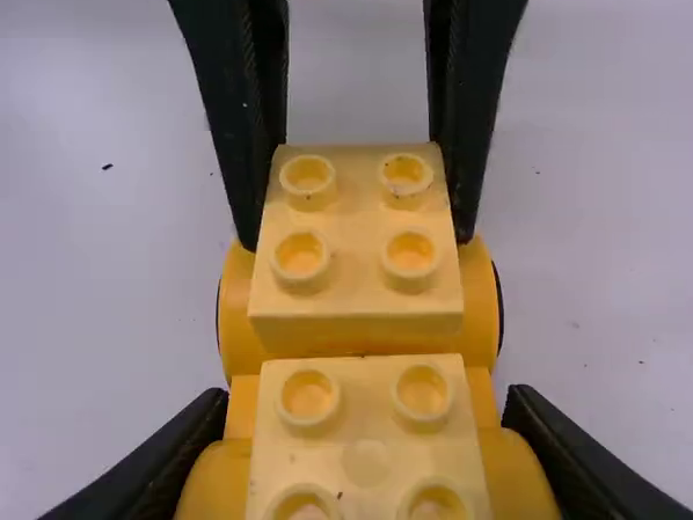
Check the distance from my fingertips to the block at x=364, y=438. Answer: 0.034 meters
